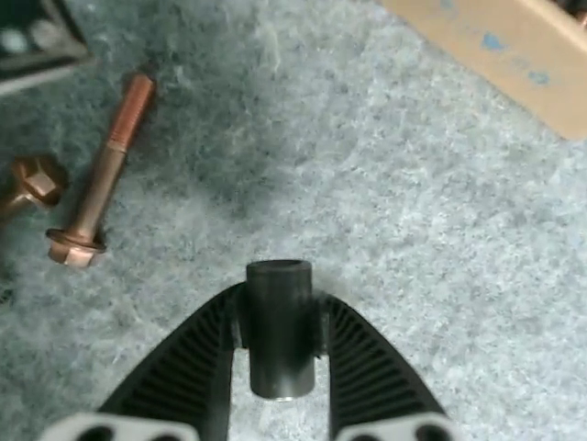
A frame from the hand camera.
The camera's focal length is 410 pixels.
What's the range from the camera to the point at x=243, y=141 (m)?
0.165 m
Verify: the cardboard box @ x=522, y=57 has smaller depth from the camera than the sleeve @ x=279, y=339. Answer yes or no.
No
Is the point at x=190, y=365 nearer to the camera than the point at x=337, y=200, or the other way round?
The point at x=190, y=365
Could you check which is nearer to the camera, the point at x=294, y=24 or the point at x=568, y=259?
The point at x=294, y=24
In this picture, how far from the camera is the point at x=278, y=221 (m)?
0.170 m
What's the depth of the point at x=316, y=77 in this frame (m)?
0.167 m
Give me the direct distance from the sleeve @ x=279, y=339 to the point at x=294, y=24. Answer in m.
0.123 m
